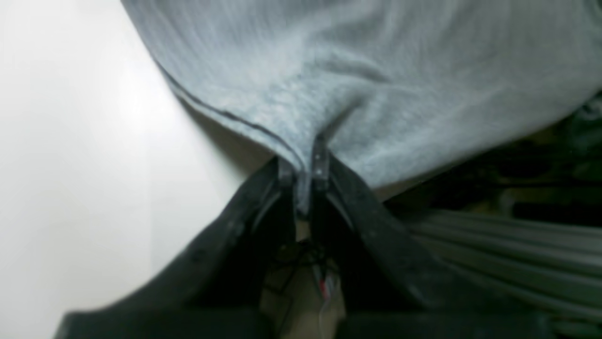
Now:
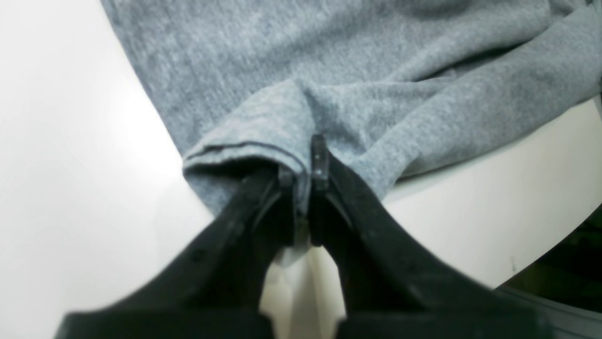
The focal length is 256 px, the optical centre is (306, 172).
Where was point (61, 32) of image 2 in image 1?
out of view
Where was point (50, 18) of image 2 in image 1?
out of view
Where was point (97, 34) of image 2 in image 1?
out of view
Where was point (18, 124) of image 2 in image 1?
out of view
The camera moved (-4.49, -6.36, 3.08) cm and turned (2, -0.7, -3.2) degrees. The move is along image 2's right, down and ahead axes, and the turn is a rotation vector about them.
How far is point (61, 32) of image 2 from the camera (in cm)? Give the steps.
Match in image 1: out of view, so can't triangulate
Estimated depth ≈ 11.5 cm
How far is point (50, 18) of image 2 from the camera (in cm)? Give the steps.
Match in image 1: out of view, so can't triangulate
Estimated depth ≈ 11.4 cm
